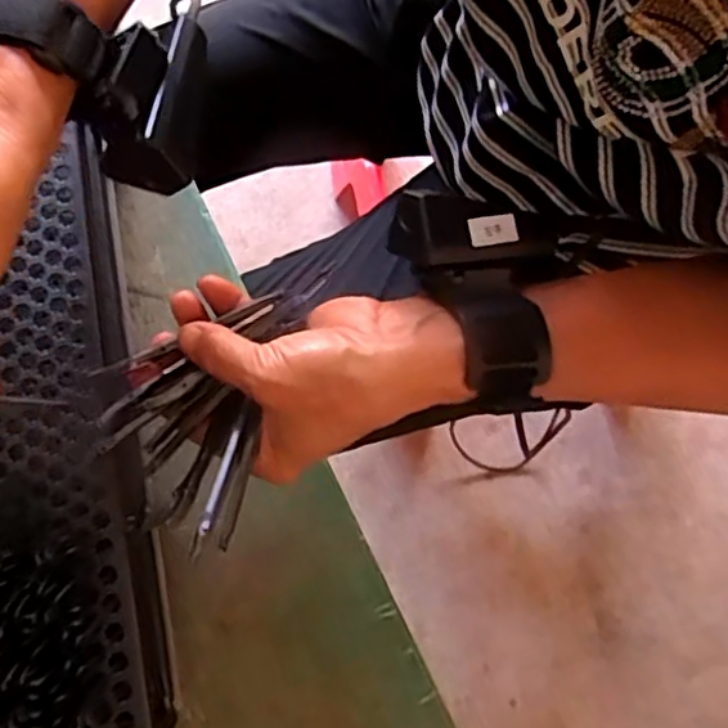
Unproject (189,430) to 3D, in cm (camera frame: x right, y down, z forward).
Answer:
(-8.0, 2.7, 33.8)

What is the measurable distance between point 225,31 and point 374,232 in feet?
0.577

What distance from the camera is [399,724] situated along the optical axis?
16.50 inches

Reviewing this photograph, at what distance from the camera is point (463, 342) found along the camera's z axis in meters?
0.315

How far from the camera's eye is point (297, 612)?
1.382 ft

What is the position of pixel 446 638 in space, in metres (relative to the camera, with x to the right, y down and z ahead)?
(0.092, 0.327, 1.010)

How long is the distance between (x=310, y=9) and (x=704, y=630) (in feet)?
2.894

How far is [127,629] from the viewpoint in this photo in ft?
1.121

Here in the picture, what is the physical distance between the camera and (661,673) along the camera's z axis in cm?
101.0

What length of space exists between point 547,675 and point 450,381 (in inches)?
33.57

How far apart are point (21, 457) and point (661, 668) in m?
0.892

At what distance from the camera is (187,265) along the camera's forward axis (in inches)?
17.23

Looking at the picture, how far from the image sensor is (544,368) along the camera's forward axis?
12.66 inches

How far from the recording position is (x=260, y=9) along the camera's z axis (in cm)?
50.6

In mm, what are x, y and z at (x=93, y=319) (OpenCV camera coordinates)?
(-130, -23, 349)

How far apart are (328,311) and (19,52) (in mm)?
165

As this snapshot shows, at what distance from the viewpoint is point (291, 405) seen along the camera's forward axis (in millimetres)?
309
